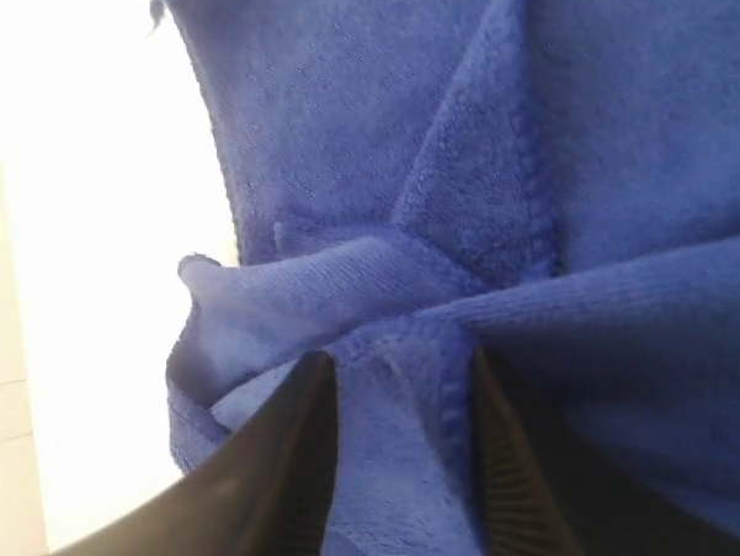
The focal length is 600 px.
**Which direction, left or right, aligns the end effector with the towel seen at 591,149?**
Right

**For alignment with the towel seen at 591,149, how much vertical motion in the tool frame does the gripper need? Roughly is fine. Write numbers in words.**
Five centimetres up

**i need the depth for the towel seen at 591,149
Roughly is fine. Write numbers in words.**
Twelve centimetres

